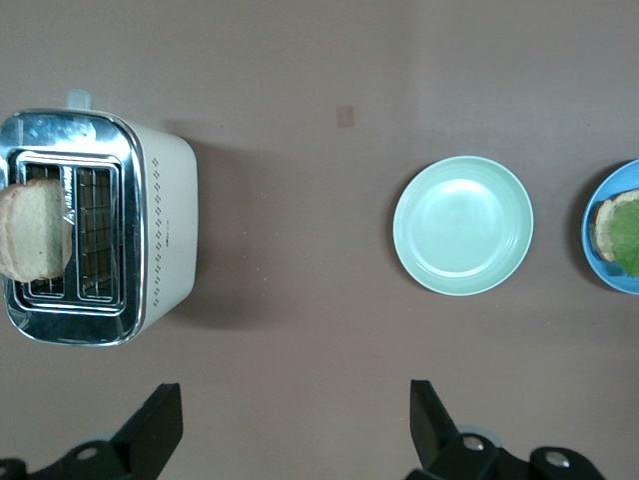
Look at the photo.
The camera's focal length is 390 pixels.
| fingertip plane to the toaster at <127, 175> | 9.1 in |
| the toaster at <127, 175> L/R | left |
